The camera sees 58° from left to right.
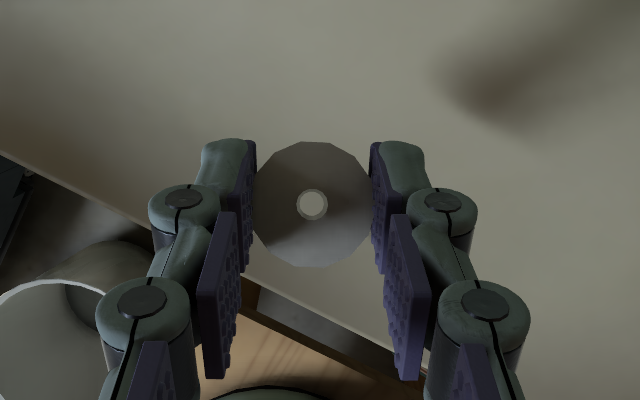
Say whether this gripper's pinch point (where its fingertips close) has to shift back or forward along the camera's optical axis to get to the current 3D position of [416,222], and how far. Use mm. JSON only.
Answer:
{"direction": "back", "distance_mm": 20}

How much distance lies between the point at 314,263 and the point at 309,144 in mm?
30

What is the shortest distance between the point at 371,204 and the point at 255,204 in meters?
0.029

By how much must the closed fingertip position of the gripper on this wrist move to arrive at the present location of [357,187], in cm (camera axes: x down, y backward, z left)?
(-0.7, -0.6, -1.1)

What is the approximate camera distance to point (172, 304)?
0.310 ft

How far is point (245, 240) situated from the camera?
136 millimetres

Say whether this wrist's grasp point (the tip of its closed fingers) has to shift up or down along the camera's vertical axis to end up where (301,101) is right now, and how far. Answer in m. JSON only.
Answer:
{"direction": "up", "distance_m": 0.043}

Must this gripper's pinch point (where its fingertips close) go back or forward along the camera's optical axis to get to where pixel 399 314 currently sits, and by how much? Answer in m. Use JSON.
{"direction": "back", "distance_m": 0.029}

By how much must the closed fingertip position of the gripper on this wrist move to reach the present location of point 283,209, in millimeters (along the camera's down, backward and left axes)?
(-1, -5, 7)

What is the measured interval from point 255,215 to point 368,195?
2.9cm

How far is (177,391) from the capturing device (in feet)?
0.322

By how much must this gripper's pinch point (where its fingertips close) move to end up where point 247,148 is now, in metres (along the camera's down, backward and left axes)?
(-0.016, -0.005, 0.016)

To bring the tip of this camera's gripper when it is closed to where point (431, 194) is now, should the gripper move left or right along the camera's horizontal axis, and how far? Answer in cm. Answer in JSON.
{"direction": "right", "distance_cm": 2.6}

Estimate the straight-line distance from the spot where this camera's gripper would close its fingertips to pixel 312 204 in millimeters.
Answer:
103

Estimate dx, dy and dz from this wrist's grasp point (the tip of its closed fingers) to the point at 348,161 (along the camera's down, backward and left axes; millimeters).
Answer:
(-13, -5, -9)

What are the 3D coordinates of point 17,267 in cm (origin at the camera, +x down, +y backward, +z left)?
(12.5, -108.1, 56.2)

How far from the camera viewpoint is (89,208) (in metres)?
1.052

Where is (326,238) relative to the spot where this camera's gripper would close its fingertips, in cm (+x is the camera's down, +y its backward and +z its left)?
(0.6, -0.5, -0.3)

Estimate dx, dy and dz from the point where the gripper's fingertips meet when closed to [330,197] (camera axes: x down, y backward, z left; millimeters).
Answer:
(-4, -5, -4)

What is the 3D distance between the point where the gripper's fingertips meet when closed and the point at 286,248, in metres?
0.012
